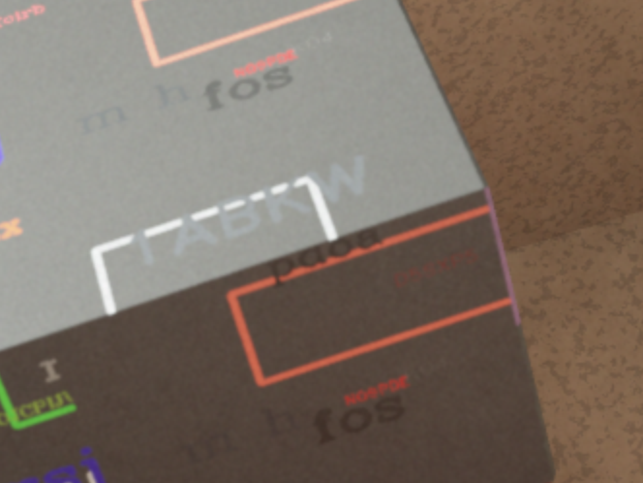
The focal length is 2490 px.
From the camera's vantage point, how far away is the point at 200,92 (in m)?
0.378

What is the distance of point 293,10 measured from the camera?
1.273ft

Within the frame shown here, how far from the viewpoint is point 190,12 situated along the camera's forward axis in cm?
39.4

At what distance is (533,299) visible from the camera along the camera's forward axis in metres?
0.610
